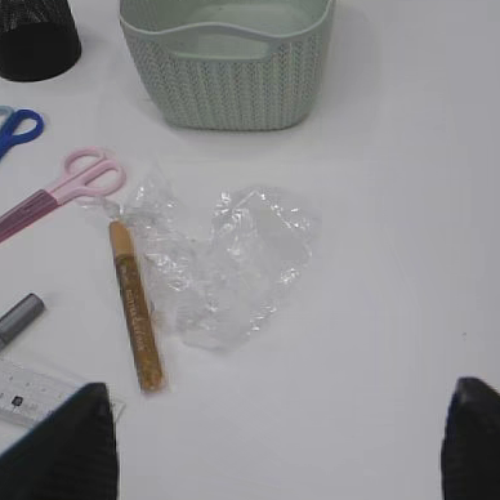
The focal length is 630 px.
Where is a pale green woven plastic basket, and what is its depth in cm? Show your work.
Location: (227, 52)
Endpoints: (133, 55), (325, 55)
Size in pixels = 325 - 133 = 192 px
True size: about 13.5 cm
Distance from the camera = focal length * true size / size in pixels = 630 * 13.5 / 192 = 44.3 cm
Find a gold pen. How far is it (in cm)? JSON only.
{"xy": [139, 322], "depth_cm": 38.1}
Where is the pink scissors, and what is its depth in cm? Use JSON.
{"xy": [72, 186], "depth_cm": 46.1}
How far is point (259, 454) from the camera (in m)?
0.344
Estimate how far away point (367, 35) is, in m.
0.572
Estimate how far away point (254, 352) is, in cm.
38.1
